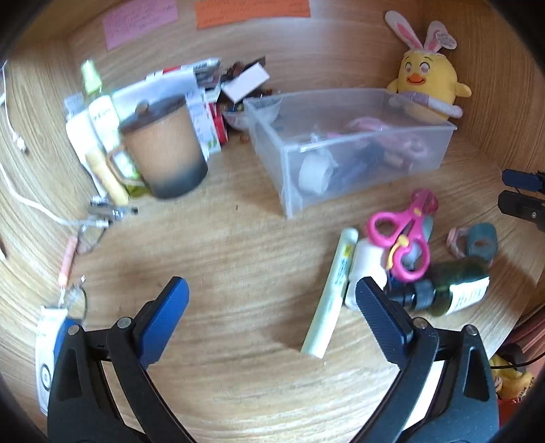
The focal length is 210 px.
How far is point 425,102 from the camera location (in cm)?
26.5

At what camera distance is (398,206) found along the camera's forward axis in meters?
0.200

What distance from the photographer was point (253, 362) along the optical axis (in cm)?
12.2

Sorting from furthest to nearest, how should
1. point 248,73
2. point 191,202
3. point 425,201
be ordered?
point 248,73, point 191,202, point 425,201

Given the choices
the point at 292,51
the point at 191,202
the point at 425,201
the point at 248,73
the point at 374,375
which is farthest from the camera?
the point at 292,51

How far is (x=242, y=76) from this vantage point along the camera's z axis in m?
0.271

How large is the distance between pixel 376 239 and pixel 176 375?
0.599ft

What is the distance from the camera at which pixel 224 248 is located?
0.192 metres

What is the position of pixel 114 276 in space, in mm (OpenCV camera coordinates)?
(-178, 64, 181)

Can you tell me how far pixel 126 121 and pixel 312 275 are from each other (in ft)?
0.841

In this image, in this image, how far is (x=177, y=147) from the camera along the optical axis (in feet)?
0.683

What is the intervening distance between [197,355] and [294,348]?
0.241 feet

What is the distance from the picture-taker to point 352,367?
0.359 ft

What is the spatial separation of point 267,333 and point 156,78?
29.7 centimetres

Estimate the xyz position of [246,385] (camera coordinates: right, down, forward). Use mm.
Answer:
(-17, 115, 110)

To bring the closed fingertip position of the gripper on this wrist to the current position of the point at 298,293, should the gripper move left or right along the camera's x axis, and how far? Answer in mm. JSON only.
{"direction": "right", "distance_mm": 21}

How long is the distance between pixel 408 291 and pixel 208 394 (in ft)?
0.514

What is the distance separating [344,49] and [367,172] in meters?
0.330

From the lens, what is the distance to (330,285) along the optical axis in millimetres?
141

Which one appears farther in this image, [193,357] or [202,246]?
[202,246]

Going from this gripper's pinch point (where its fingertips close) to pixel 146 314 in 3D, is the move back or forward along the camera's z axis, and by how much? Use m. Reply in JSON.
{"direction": "back", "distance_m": 0.061}

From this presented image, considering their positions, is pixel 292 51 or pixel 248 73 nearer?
pixel 248 73

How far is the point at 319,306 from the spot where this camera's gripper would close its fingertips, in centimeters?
4.1

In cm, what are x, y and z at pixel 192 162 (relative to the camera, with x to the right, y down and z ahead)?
(-9.7, -7.0, 23.6)

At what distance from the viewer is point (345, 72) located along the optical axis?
35.0 cm

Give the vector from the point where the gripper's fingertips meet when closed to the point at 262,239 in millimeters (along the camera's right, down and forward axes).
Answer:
(-9, -17, 64)

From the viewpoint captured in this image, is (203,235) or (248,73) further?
(248,73)
